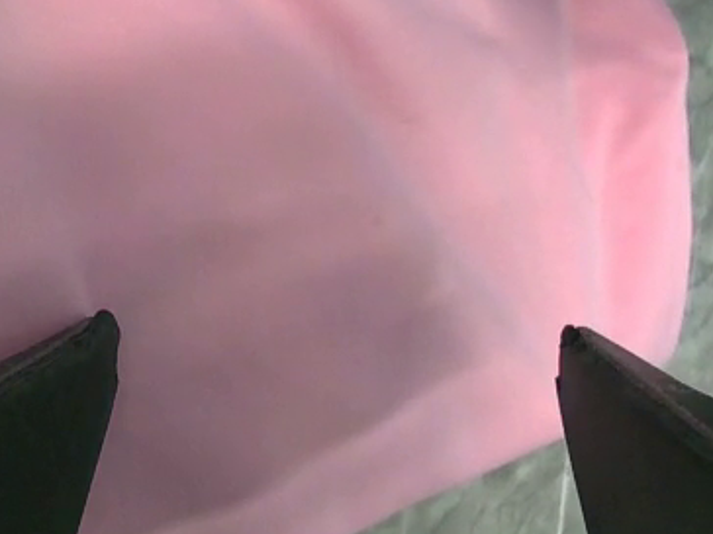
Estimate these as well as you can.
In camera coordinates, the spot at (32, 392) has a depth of 11 centimeters.
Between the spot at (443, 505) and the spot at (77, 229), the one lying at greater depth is the spot at (443, 505).
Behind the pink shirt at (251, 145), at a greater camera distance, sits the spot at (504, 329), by 5 centimeters.
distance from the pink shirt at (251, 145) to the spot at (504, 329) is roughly 10 centimeters
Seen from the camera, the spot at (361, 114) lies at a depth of 19 centimeters.
